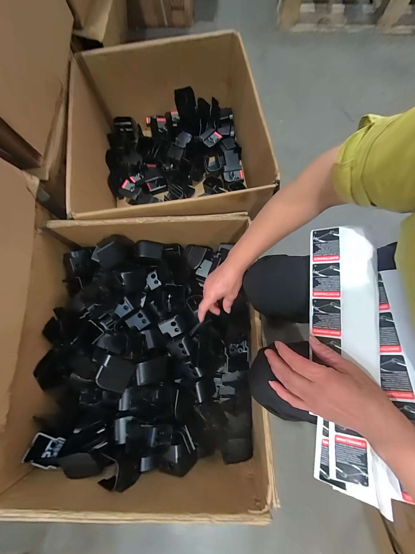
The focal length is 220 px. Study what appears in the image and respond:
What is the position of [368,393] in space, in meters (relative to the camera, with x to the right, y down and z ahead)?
(0.173, 0.125, 0.235)

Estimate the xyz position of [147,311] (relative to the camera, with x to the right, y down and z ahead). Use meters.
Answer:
(-0.171, 0.097, 0.622)

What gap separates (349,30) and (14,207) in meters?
1.691

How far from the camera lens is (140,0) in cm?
100.3

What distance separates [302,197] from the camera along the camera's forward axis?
0.304 meters

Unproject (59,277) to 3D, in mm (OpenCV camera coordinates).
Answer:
(-414, 0, 613)

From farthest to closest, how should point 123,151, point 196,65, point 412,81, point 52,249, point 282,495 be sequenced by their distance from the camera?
point 412,81 > point 123,151 > point 196,65 > point 282,495 > point 52,249

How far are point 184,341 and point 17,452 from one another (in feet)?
1.384

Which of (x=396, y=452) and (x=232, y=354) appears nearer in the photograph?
(x=396, y=452)

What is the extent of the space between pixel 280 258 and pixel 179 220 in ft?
0.841

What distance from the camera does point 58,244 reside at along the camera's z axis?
60.3 centimetres

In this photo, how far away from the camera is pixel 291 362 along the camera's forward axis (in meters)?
0.272

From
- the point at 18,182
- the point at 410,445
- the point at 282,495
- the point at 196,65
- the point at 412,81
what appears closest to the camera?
the point at 410,445

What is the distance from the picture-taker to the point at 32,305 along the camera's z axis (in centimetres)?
55.1

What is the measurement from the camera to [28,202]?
0.510 m

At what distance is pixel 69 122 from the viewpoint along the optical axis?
64.2 cm

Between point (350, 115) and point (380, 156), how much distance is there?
1117 mm

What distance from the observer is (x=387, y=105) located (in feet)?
3.427

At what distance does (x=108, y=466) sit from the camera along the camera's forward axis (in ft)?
1.566

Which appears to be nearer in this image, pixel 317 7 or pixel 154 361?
pixel 154 361

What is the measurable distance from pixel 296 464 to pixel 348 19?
2.014m

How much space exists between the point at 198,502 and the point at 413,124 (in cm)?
77.9

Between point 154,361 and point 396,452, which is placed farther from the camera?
point 154,361
